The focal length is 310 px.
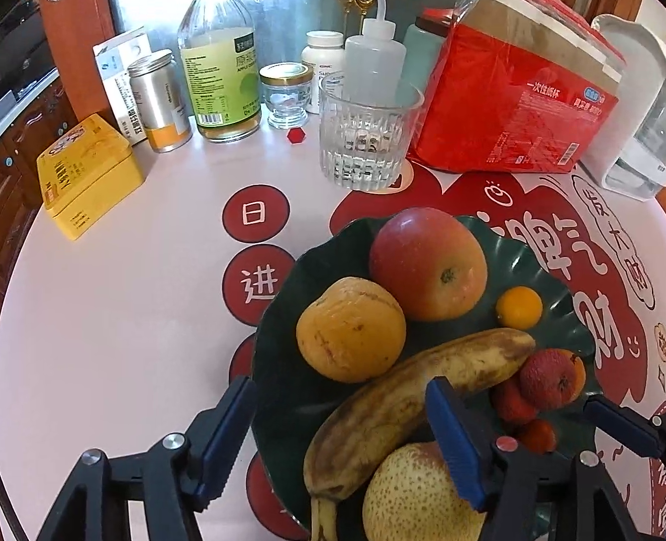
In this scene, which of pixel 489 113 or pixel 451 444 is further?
pixel 489 113

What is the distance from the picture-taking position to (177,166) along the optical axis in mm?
273

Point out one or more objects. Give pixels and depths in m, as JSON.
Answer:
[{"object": "dark green plate", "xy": [284, 364], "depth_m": 0.155}]

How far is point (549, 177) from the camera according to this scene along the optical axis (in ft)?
1.04

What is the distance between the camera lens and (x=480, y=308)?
0.638ft

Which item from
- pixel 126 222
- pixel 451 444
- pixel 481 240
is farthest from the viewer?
pixel 126 222

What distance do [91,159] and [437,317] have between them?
12.84 inches

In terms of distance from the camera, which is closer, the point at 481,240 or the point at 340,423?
the point at 340,423

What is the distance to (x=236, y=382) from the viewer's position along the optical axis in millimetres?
104

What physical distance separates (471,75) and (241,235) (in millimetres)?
223

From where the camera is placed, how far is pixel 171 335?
180mm

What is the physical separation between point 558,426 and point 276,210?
27.0cm

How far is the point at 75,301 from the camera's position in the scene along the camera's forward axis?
18.6 centimetres

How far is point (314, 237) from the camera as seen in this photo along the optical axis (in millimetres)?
229

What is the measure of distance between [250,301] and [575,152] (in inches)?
16.64

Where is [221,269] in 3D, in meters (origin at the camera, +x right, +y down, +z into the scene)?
(-0.080, -0.002, 0.210)

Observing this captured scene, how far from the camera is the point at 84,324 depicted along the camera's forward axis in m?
0.18

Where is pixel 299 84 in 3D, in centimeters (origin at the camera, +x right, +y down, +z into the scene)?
(-3.4, -19.0, 26.8)
